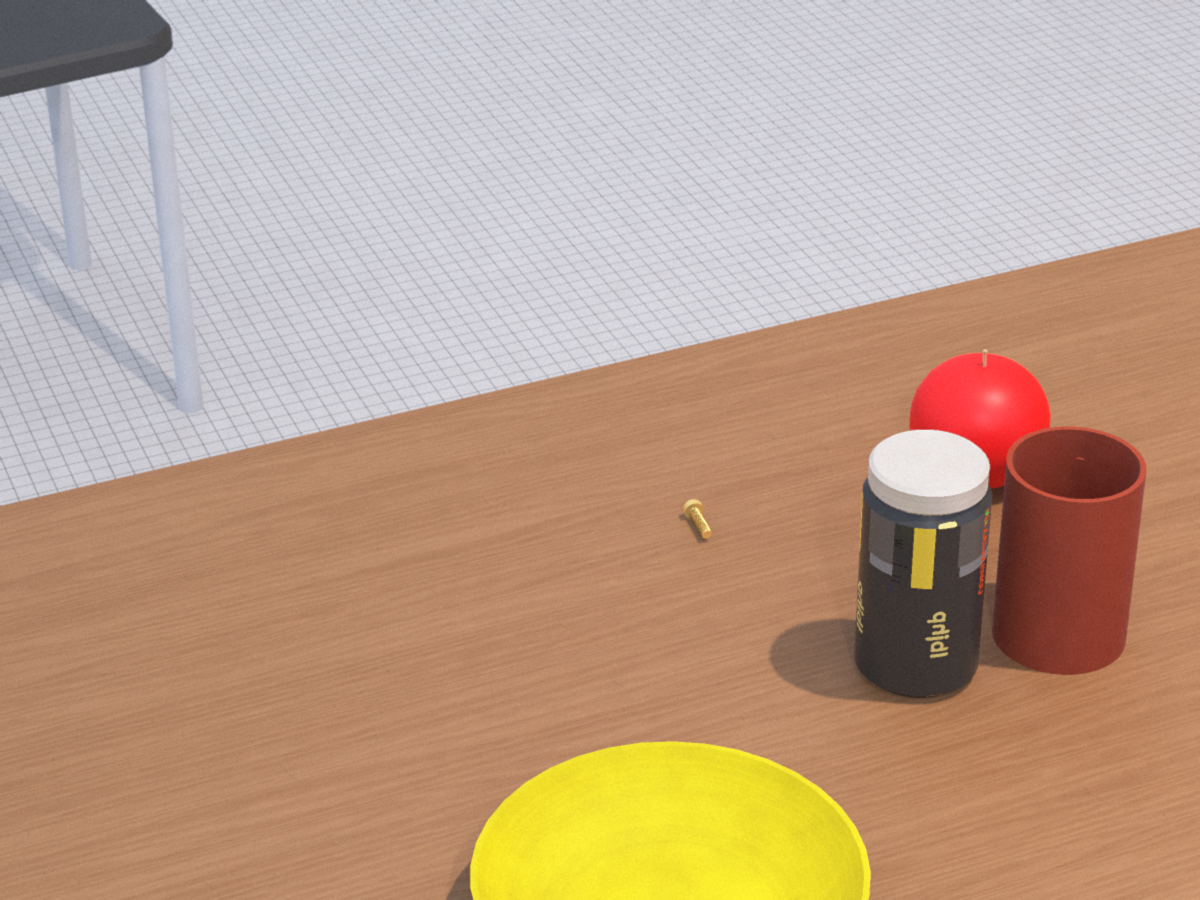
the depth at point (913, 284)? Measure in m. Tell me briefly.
Roughly 3.21 m.
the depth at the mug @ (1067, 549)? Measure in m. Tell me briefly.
Roughly 1.37 m.
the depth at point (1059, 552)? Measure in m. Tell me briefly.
Roughly 1.38 m.
